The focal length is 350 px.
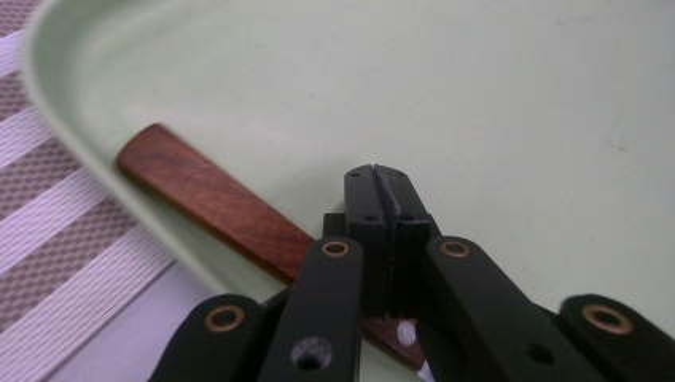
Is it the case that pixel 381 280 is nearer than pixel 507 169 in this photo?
Yes

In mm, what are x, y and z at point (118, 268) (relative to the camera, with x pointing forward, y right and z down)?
(91, -58, 20)

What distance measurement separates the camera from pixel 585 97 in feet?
0.549

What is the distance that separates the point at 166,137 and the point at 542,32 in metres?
0.182

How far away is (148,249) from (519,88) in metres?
0.160

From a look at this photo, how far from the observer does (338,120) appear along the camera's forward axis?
0.122m

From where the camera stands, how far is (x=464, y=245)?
0.073 metres

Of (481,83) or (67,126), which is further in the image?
(481,83)

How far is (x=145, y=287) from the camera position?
0.300 feet

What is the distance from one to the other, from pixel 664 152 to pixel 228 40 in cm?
21.1

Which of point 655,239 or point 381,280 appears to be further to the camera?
point 655,239

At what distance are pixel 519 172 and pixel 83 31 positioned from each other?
15.9 cm

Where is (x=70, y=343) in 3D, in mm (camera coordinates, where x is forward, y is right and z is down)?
(83, -64, 37)

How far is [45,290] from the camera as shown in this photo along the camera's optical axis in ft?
0.278

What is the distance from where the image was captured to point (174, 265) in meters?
0.095

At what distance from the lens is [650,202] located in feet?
0.516

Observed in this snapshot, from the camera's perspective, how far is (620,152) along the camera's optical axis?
6.39 inches

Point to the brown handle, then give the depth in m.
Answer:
[207, 198], 0.089 m
